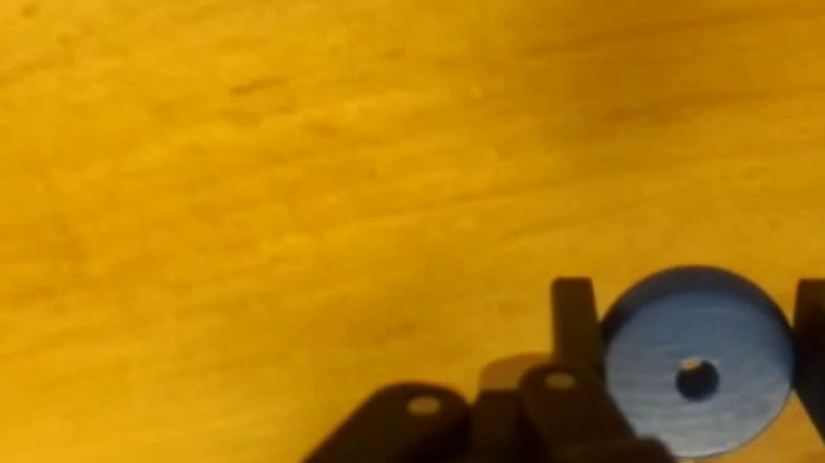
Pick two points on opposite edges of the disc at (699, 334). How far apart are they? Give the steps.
True size ≈ 3.3 cm
Edges: (699, 267), (699, 458)
Size in pixels = 458 - 267 = 191 px
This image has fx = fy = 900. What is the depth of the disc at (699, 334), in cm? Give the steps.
Depth = focal length × true size / size in pixels = 900 × 3.3 / 191 = 15.5 cm
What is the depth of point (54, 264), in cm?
21.0
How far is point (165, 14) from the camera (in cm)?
19.2
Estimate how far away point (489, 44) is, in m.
0.197
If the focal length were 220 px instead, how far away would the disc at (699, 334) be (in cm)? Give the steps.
Depth = focal length × true size / size in pixels = 220 × 3.3 / 191 = 3.8 cm
